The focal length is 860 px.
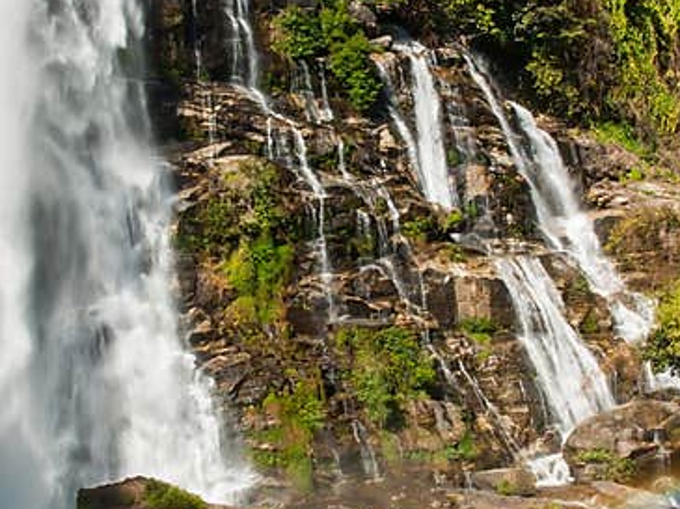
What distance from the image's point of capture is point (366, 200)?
60.5 ft

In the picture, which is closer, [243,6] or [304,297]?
[304,297]

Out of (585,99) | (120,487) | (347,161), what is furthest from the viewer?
(585,99)

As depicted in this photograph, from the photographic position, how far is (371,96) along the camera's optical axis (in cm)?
2109

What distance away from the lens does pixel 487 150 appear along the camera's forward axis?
71.1 ft

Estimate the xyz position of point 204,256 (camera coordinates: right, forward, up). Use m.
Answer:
(-2.62, 16.83, -0.08)

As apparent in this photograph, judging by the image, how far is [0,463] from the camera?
14.1 meters

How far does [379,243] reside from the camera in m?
17.9

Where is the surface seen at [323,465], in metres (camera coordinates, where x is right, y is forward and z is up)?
(-0.27, 14.59, -3.67)

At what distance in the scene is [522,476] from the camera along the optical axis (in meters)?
13.8

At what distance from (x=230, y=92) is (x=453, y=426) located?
30.4ft

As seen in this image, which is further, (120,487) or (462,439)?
(462,439)

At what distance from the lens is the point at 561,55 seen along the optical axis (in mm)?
25215

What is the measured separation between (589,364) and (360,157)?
7051mm

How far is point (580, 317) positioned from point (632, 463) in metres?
4.46

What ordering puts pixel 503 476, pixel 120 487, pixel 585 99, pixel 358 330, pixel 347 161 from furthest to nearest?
pixel 585 99 > pixel 347 161 > pixel 358 330 > pixel 503 476 > pixel 120 487

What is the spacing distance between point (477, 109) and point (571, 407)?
934 centimetres

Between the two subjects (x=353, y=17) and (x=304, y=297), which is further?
(x=353, y=17)

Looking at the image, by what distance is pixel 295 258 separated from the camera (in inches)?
670

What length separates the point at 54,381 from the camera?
15.1 meters

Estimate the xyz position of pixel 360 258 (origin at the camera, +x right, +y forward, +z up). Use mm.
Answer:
(447, 17646, -113)

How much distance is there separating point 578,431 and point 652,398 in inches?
67.4

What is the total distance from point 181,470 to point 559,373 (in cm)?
750
